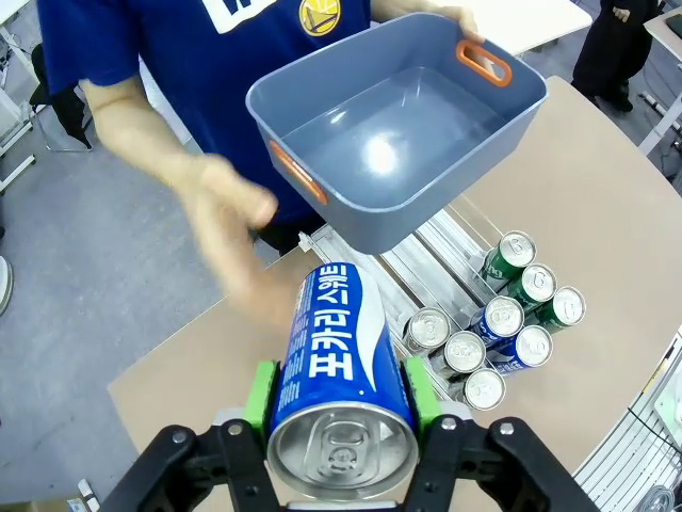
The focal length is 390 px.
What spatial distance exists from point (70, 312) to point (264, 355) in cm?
153.6

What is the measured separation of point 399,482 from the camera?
4.47 inches

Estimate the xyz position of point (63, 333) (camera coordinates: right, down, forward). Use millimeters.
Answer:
(-1355, 363, 1488)

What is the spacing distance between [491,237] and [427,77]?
0.29 m

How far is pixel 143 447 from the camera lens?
0.52m

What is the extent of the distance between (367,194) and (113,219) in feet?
5.73

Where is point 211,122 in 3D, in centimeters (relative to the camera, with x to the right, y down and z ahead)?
(-19.1, -19.9, 51.4)

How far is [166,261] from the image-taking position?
160.7 centimetres

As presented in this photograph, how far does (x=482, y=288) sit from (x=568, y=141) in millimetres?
406

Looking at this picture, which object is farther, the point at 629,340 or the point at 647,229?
the point at 647,229

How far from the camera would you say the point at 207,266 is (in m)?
1.60

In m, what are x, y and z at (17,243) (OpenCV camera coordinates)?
(-1.928, -0.087, 1.685)

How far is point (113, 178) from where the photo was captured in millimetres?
1789

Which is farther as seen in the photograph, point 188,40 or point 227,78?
point 227,78

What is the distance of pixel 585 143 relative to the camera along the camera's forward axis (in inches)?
27.15

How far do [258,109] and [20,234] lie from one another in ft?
7.40

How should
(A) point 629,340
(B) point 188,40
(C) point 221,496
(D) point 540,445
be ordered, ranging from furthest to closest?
1. (A) point 629,340
2. (C) point 221,496
3. (B) point 188,40
4. (D) point 540,445

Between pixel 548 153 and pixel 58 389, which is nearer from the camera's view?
pixel 548 153

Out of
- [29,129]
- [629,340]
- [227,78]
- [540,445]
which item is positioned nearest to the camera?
[540,445]

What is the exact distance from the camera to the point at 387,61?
456 mm

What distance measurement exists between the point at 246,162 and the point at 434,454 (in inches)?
23.02

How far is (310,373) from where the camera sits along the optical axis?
11.9cm

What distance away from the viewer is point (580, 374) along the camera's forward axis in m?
0.53
